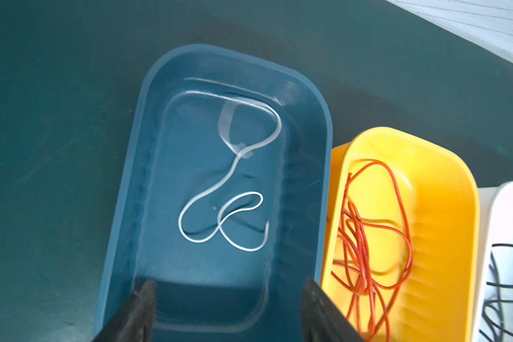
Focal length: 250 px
Find: distance between gripper tips and the glossy yellow bin @ (430, 316). Give it in mm. Number only. 289
find the forward offset of the blue bin @ (226, 336) from the fingertips along the gripper's axis
Give it in mm. Number only. 73
Where does the blue bin @ (226, 336) lie vertically with respect to the gripper's line of approach, according to the wrist camera? Give it in mm. Number only. Positive means down. 156
